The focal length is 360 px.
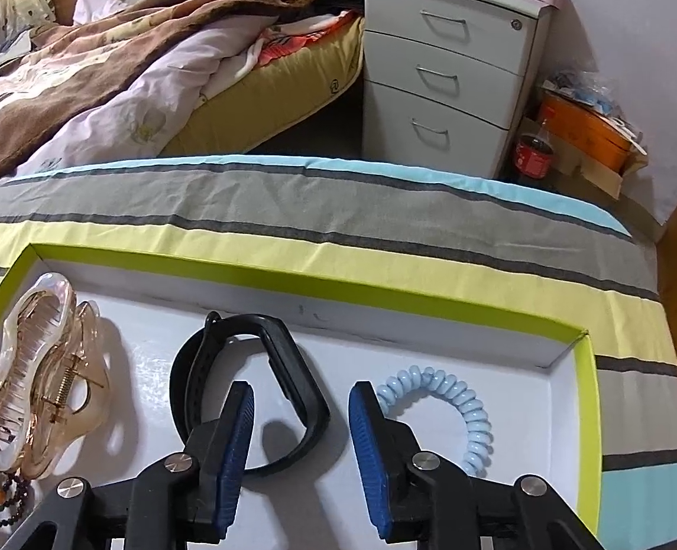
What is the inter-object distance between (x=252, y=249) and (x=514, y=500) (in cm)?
16.0

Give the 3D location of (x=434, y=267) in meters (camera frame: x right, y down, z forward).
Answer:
(0.048, -0.004, 0.179)

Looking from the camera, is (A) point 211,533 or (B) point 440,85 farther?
(B) point 440,85

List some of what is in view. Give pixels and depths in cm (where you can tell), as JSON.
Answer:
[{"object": "black wristband", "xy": [253, 372], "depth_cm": 14.1}, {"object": "pale blue coil hair tie", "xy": [448, 402]}, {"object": "bed", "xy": [34, 100], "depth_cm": 48.5}]

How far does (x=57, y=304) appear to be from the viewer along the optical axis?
119mm

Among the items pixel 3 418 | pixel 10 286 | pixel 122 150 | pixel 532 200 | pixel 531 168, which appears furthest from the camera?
pixel 531 168

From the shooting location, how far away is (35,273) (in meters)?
0.150

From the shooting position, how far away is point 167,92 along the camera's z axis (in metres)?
0.466

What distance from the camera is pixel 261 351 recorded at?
0.480 feet

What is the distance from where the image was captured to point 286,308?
14.6cm

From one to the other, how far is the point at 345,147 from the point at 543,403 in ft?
3.320

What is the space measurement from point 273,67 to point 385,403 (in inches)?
28.37

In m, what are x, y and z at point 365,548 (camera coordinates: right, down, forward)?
(0.012, 0.095, 0.101)

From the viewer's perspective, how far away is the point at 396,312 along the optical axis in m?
0.137

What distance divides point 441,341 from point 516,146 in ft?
2.880

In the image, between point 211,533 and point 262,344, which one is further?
point 262,344

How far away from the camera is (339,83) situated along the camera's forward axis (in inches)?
31.12

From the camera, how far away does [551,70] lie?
0.836m
